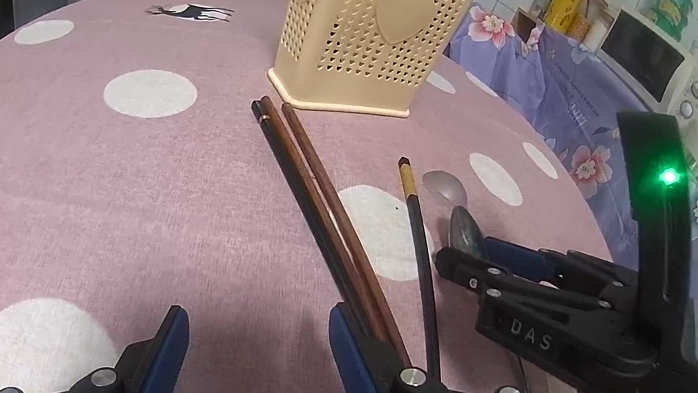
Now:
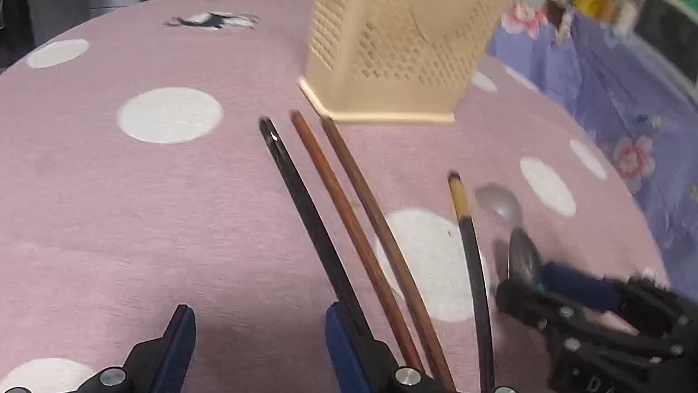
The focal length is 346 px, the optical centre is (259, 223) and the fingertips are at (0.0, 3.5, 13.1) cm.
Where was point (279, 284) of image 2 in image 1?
[245, 238]
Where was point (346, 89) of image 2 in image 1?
[310, 81]
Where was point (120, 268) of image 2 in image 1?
[106, 220]
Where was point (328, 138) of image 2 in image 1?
[291, 122]
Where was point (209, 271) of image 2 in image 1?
[185, 225]
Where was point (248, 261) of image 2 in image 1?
[219, 218]
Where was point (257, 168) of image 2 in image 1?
[227, 142]
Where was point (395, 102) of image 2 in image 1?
[354, 95]
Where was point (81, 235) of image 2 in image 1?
[69, 191]
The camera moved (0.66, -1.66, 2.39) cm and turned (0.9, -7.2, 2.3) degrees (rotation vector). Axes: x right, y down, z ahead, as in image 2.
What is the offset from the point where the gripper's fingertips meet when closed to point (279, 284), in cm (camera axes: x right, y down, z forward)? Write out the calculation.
Same point in image 1: (245, 238)
Lens distortion: small
With the camera's turn undone = (245, 238) rotated by (-0.9, 7.2, -2.3) degrees = (289, 243)
Shift in y = 243 − 284 = -41 px
Pixels from centre = 243 − 223 = 20 px
Depth = (focal length × move down − pixels from centre × move ahead) / shift = (346 × (-1.66) − 20 × 2.39) / (-41) = (-574.36 − 47.8) / (-41) = -622.16 / (-41) = 15.2 cm
Right of the camera = (x − centre x) × depth / focal length = (279 − 259) × 15.2 / 346 = 0.9 cm
Down from the camera = (y − centre y) × depth / focal length = (284 − 223) × 15.2 / 346 = 2.7 cm
From the fingertips = (right, down, depth) − fingertips = (0.9, 2.7, 15.2) − (0.0, 3.5, 13.1) = (0.9, -0.8, 2.1) cm
Between the fingers? no
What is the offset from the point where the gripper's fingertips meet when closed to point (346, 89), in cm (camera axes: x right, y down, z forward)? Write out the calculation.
Same point in image 1: (310, 81)
Lens distortion: small
With the camera's turn undone = (310, 81) rotated by (-0.9, 7.2, -2.3) degrees = (349, 81)
Shift in y = 81 − 89 = -8 px, too small to triangulate
Depth ≈ 21.5 cm
Right of the camera ≈ 5.8 cm
Down from the camera ≈ -9.0 cm
From the fingertips = (right, down, depth) − fingertips = (5.8, -9.0, 21.5) − (0.0, 3.5, 13.1) = (5.8, -12.5, 8.4) cm
Between the fingers? no
